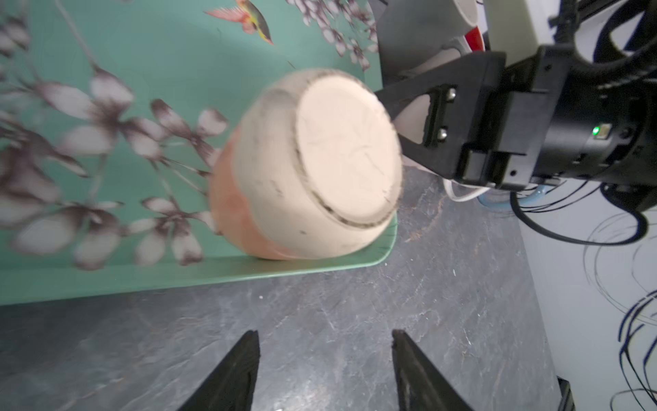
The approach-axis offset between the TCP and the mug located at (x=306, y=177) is 1.8 centimeters.
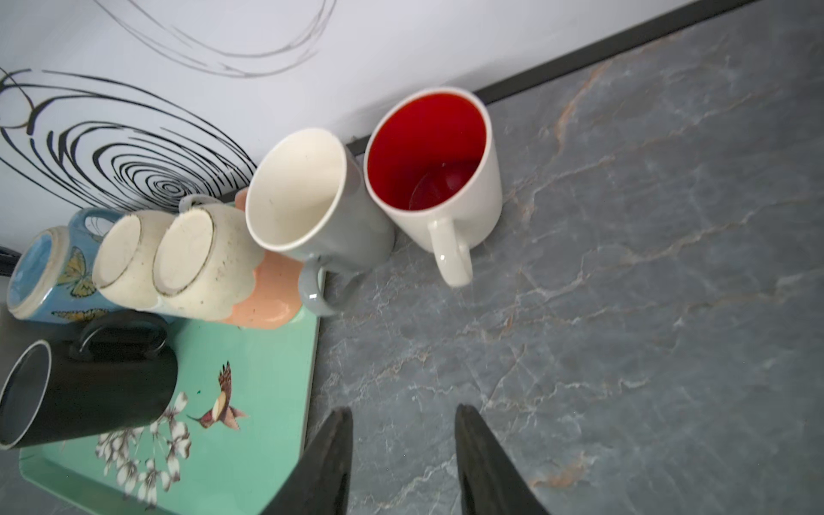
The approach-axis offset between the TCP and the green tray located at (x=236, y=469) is 8.5 centimeters.
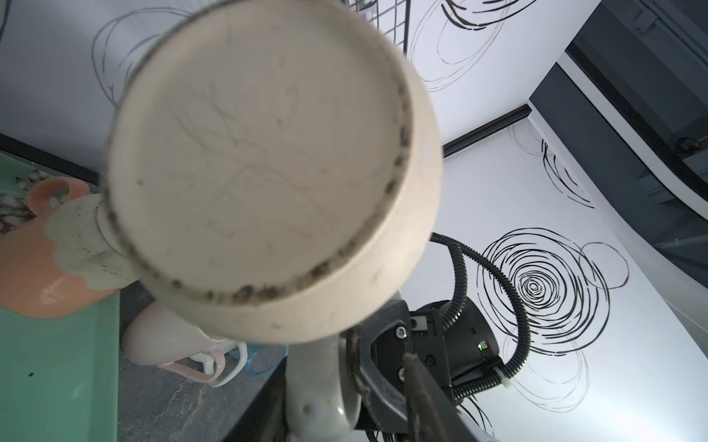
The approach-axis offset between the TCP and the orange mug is 10.6 centimeters.
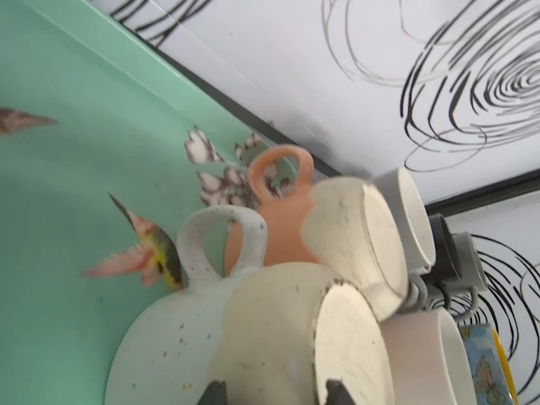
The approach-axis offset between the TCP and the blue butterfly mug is 15.3 centimeters.
